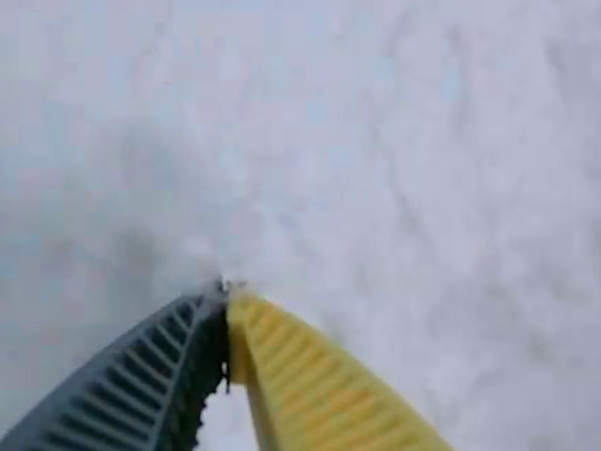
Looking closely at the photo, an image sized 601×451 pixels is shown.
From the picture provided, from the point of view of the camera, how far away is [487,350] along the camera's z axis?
15.5 centimetres

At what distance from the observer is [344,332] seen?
0.501 feet

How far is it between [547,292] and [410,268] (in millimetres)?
33

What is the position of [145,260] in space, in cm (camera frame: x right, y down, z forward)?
(-3.7, 0.8, 15.0)

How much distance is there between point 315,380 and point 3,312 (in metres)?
0.087

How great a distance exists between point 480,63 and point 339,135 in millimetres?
38

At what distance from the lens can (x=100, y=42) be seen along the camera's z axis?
0.148m

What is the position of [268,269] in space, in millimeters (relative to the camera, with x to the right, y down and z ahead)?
(-8, 11, 151)

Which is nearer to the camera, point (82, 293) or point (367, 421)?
point (367, 421)

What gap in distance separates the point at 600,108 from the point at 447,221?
4.6 cm

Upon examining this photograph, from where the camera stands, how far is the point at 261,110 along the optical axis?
0.150 meters

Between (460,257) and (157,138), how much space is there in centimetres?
7.8

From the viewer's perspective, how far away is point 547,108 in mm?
154

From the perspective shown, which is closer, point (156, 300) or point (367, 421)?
point (367, 421)

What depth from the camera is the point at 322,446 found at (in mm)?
90

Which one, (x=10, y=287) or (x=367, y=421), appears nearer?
(x=367, y=421)

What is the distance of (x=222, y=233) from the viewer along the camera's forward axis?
0.150 meters

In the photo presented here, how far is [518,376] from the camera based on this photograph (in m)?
0.156

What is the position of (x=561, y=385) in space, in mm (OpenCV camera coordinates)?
(62, 38, 156)

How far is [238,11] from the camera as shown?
14.9 cm
